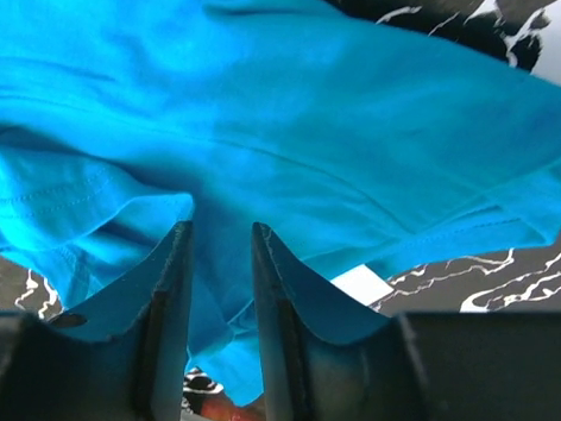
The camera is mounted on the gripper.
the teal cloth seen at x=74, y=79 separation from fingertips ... 7.3 cm
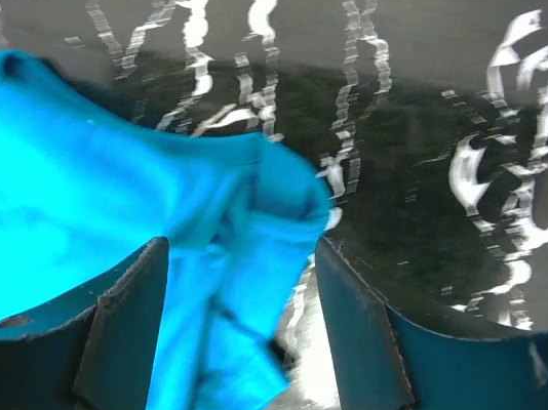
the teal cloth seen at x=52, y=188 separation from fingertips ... 9.6 cm
